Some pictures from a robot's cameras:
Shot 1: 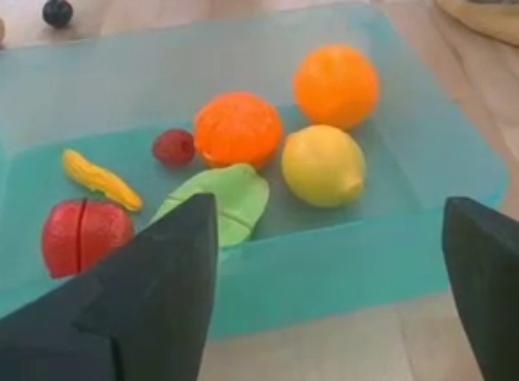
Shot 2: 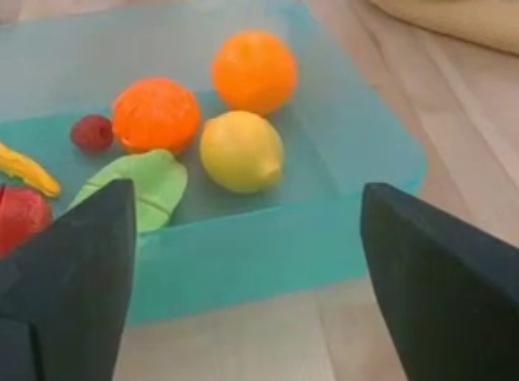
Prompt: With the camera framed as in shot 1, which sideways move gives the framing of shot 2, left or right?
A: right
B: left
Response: A

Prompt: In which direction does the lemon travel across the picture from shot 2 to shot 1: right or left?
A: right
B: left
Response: A

